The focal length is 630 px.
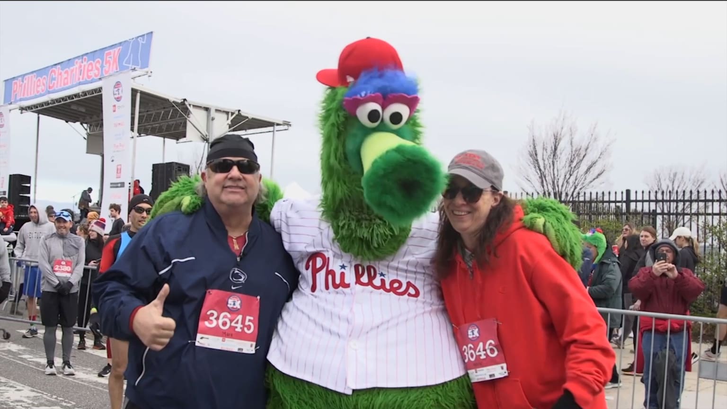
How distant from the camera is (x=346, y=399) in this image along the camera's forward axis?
2.29 meters

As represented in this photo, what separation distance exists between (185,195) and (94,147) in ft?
63.6

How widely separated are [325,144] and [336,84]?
0.26 m

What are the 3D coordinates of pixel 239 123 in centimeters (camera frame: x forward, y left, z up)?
(1593, 314, 205)

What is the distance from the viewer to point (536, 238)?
239 centimetres

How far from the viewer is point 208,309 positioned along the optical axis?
2.45m

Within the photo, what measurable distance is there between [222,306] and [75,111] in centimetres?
1824

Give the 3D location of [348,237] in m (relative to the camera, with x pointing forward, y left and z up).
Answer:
(2.44, 0.06, -0.13)

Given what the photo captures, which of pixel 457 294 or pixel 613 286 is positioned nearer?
pixel 457 294

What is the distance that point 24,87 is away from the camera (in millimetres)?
18609

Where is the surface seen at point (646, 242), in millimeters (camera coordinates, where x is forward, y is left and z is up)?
(7859, -3544, -478)

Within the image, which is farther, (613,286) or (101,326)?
(613,286)

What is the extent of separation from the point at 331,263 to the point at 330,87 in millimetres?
734

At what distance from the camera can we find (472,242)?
2.45 m

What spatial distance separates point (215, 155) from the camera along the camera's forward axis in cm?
264

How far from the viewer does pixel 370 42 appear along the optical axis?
99.0 inches

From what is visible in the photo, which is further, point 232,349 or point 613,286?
point 613,286

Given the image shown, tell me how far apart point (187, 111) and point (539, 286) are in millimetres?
13931

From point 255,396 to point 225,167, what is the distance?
3.06 feet

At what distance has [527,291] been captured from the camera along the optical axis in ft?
7.54

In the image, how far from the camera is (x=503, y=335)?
7.74 feet
